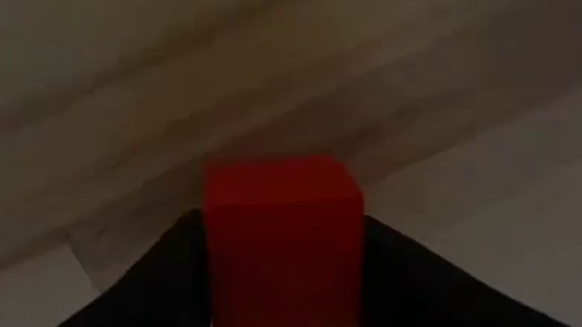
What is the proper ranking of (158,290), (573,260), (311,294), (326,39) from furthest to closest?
(573,260)
(326,39)
(311,294)
(158,290)

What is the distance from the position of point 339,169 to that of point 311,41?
30 millimetres

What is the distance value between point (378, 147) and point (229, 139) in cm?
3.6

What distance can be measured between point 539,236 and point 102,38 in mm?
121

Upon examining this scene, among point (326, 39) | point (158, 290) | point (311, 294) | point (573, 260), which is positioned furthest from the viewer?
point (573, 260)

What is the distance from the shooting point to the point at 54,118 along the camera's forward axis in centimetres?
10.2

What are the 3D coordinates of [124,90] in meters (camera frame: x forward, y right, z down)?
(0.104, -0.037, -0.016)

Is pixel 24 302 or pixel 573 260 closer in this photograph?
pixel 24 302

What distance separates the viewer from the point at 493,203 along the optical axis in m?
0.130

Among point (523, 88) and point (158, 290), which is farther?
point (523, 88)

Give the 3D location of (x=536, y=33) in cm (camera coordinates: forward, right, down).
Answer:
(12.1, 5.8, -3.1)

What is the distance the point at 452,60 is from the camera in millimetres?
118

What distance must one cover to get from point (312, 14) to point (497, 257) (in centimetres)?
8.1

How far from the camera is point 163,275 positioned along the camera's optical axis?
72 millimetres

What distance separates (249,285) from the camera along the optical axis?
0.087 meters

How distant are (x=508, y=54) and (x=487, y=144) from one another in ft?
0.072

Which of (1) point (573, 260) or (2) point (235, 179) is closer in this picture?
(2) point (235, 179)

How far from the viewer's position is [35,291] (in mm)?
110

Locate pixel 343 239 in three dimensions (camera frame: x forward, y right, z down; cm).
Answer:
(8.9, 0.9, 1.4)

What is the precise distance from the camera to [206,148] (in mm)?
111

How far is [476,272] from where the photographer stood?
134 millimetres

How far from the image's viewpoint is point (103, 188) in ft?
0.354

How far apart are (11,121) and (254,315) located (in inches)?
2.64
